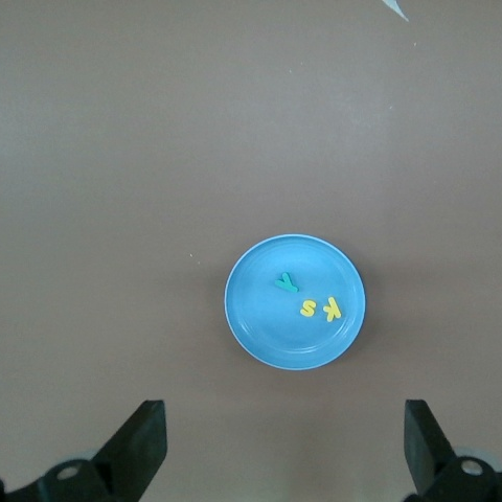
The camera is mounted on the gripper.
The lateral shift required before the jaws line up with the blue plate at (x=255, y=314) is 0.072 m to the left.
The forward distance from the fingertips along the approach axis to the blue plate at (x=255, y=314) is 0.425 m.
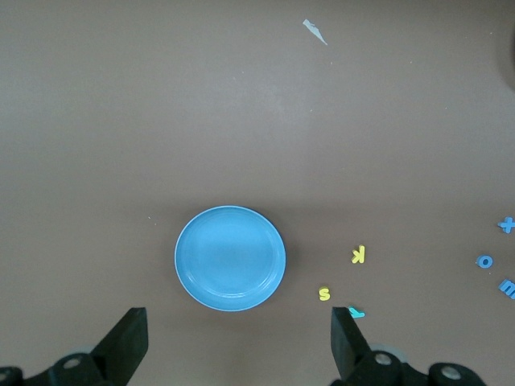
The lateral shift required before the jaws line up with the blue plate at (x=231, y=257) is 0.043 m to the left.
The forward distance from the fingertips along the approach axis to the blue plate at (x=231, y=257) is 0.404 m.
